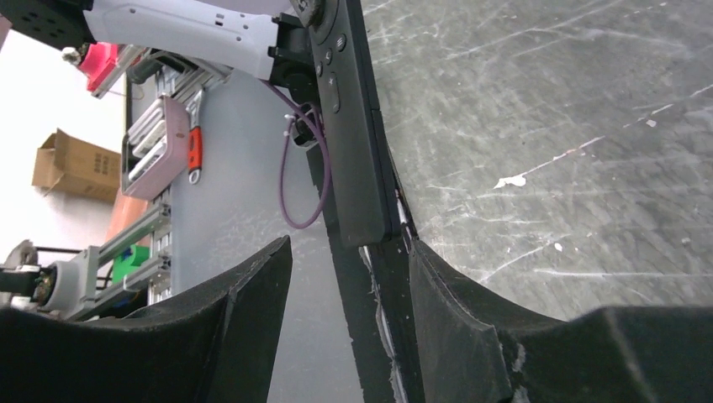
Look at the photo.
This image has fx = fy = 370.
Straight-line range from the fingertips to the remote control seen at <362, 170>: 3cm.
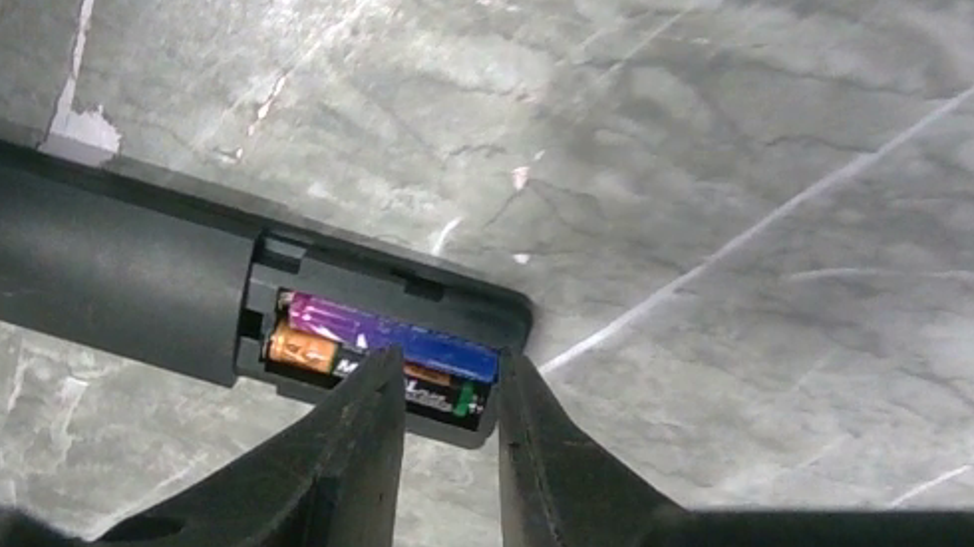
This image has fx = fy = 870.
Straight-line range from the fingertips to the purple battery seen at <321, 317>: 3cm.
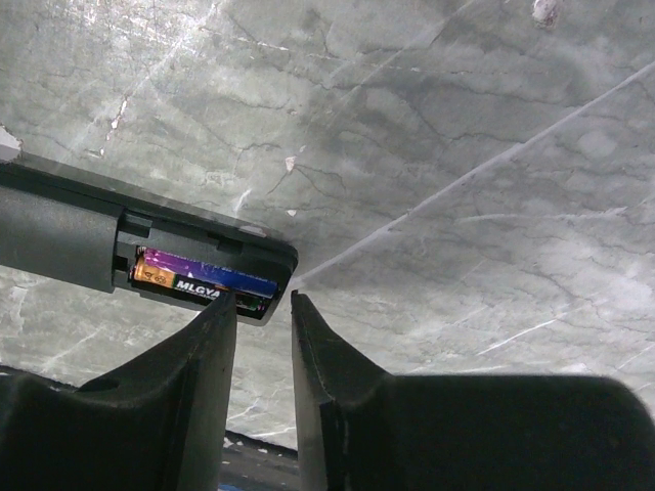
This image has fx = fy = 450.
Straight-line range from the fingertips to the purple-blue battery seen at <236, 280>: 1cm.
